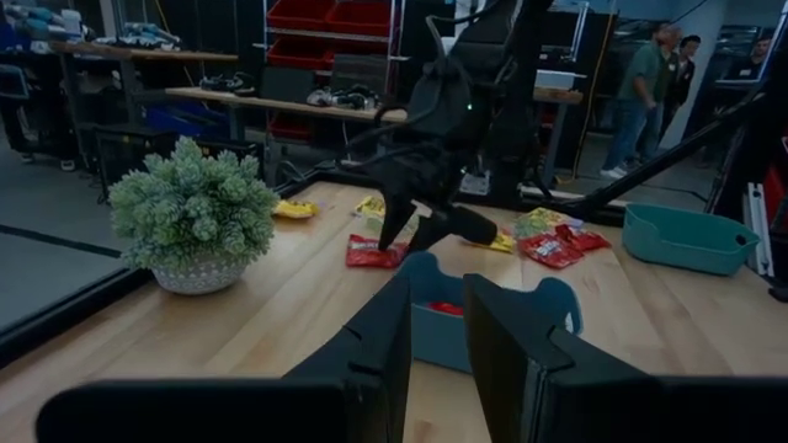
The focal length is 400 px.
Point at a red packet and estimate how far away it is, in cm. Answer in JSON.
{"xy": [543, 246], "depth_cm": 57.2}
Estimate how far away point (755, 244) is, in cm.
54.2
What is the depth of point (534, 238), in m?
0.598
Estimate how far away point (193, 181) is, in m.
0.339
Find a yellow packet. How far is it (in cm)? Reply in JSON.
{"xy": [291, 209], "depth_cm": 58.9}
